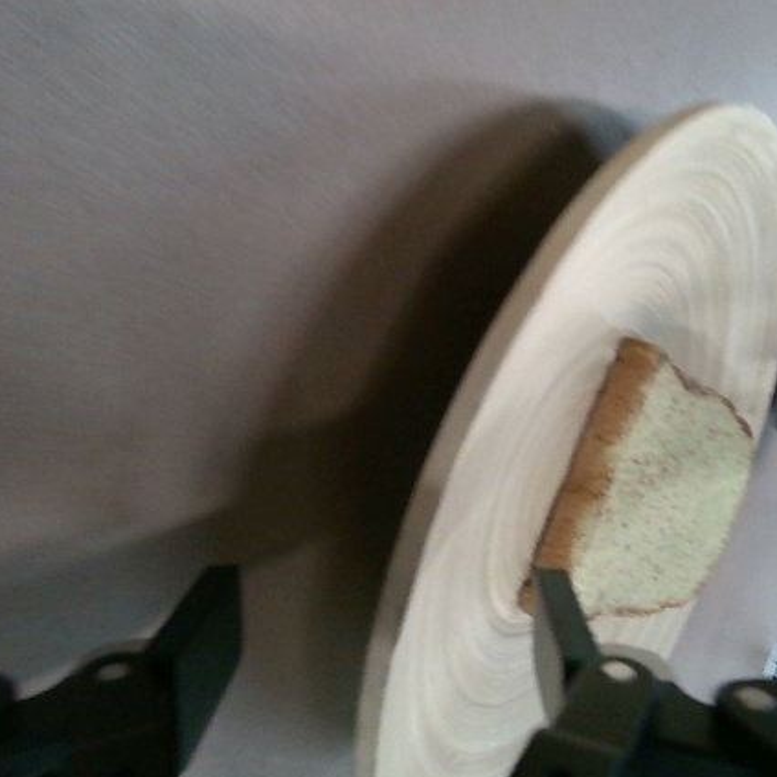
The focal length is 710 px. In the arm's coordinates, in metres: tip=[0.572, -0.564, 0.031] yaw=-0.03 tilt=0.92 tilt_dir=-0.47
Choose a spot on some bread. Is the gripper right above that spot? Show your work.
Bread: at (654, 496)
Spot straight below the gripper: (385, 626)
Gap right in the image ≈ 0.155 m
Gap up in the image ≈ -0.050 m (measured in the arm's xy plane; from this camera angle, the point appears above the landing spot)
Image right, in the arm's axes = (cos(yaw), sin(yaw)) = (cos(-0.03), sin(-0.03)) = (1.000, -0.030)
Image up, in the arm's axes = (-sin(yaw), cos(yaw)) = (0.030, 1.000)
Move = gap right * image right + gap up * image up = 0.155 * (1.000, -0.030) + (-0.050) * (0.030, 1.000) = (0.153, -0.055) m
Target = tip + move = (0.572, -0.564) + (0.153, -0.055) = (0.725, -0.619) m
Length of the move = sqrt(0.153^2 + (-0.055)^2) = 0.163 m
Lined up (within 0.02 m)? 0.163 >= 0.02, so no
